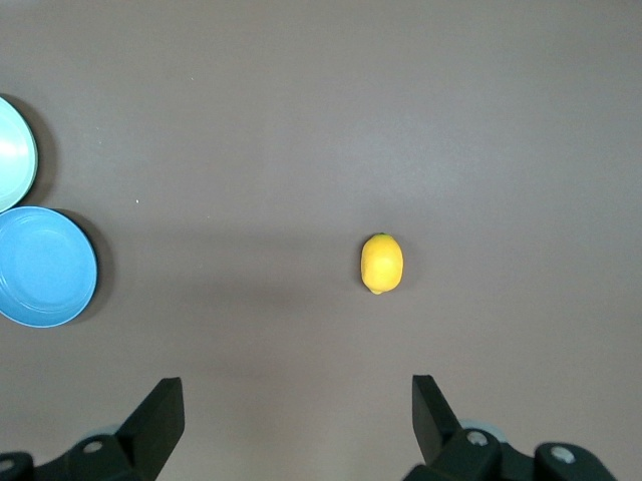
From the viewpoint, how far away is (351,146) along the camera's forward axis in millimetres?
595

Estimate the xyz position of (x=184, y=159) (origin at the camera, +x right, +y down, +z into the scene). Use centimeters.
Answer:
(-21.9, -12.9, 60.8)

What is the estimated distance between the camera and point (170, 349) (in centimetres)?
65.1

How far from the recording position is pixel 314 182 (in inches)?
23.78

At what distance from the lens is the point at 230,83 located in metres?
0.59

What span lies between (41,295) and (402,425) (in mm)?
641

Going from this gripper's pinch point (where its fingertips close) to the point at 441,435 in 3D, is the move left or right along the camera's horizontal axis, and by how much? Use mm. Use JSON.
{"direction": "right", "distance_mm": 46}

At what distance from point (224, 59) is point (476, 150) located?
40.8 centimetres

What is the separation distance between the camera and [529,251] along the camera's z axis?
0.60 metres

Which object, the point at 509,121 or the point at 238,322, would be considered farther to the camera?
the point at 238,322

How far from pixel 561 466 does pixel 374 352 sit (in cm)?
56.0

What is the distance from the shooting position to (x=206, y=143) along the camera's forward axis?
0.60m

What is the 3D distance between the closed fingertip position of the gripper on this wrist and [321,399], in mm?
529

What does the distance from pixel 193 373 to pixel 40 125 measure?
0.47 meters

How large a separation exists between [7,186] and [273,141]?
43.3 centimetres

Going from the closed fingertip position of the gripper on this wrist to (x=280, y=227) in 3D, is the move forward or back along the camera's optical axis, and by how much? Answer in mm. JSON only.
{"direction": "forward", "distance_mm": 452}

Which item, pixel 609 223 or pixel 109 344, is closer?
pixel 609 223

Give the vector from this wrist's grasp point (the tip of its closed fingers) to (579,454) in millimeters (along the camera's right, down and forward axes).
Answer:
(73, -8, -70)

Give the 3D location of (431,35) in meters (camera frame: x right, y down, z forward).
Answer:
(0.160, -0.305, 0.568)

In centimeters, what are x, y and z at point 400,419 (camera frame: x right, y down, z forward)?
(13.0, 29.9, 65.0)

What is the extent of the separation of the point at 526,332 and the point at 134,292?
642 mm

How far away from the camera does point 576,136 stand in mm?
577

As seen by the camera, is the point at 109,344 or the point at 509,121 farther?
the point at 109,344

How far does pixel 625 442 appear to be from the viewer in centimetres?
63.7

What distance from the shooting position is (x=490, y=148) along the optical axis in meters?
0.58
